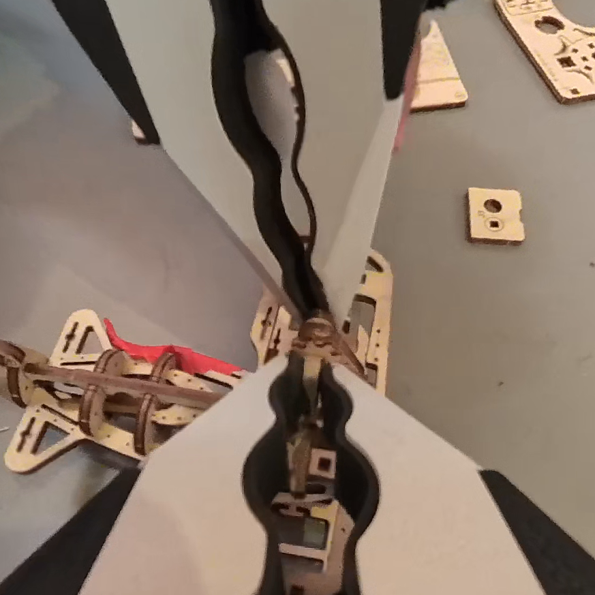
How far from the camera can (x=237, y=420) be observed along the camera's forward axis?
0.348ft

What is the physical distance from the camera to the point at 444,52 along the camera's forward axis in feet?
1.073

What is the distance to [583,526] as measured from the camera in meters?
0.175

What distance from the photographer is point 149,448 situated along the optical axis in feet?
0.530

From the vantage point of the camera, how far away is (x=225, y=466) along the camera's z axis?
0.092 meters

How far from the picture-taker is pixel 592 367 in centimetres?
21.4

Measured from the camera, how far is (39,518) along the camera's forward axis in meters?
0.179

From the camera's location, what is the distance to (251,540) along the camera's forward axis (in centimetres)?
7.5
